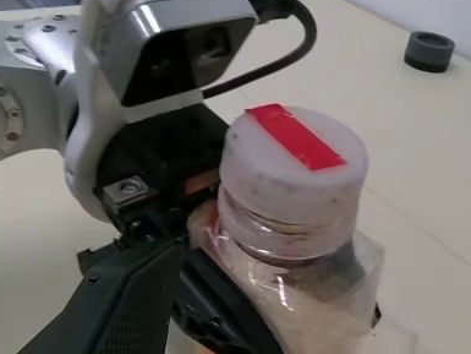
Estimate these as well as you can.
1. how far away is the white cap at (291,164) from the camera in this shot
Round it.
11 centimetres.
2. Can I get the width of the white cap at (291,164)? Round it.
4 centimetres.
